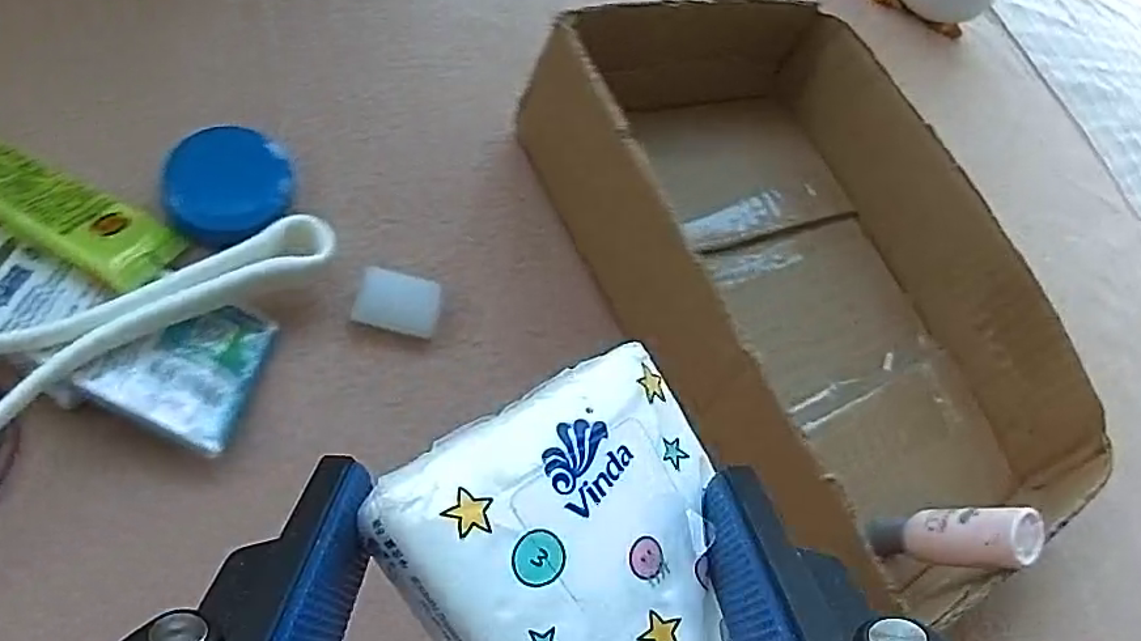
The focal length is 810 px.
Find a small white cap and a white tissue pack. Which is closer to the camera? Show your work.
Small white cap: at (398, 306), depth ~ 27.0 cm
White tissue pack: at (594, 585), depth ~ 10.1 cm
Depths: 10.1 < 27.0
Answer: white tissue pack
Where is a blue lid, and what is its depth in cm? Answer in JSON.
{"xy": [228, 186], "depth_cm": 27.2}
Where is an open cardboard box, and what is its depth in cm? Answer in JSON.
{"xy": [810, 107], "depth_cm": 39.4}
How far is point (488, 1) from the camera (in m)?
0.39
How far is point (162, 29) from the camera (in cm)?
31.8
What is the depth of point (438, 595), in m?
0.09
